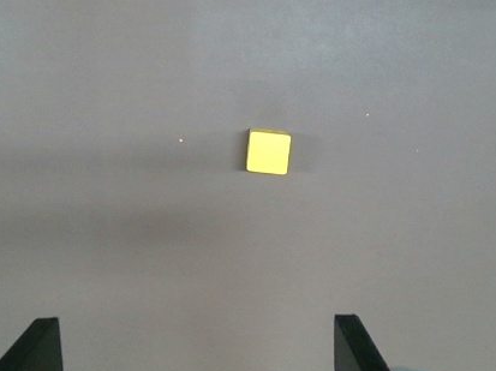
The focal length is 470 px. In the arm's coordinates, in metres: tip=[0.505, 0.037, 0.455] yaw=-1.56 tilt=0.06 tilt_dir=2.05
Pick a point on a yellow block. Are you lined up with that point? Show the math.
Yellow block: at (269, 144)
Going straight down, the gripper lands at: (236, 150)
Error right in the picture ~ 0.041 m
Error up in the picture ~ 0.014 m
Picture right, in the arm's axes = (cos(yaw), sin(yaw)) = (cos(-1.56), sin(-1.56)) = (0.011, -1.000)
Picture up, in the arm's axes = (-sin(yaw), cos(yaw)) = (1.000, 0.011)
Move = error right * picture right + error up * picture up = 0.041 * (0.011, -1.000) + 0.014 * (1.000, 0.011) = (0.014, -0.041) m
Goal = tip + move = (0.505, 0.037) + (0.014, -0.041) = (0.519, -0.004) m
Length of the move = sqrt(0.014**2 + (-0.041)**2) = 0.043 m
Lined up (within 0.02 m)? 0.043 >= 0.02, so no
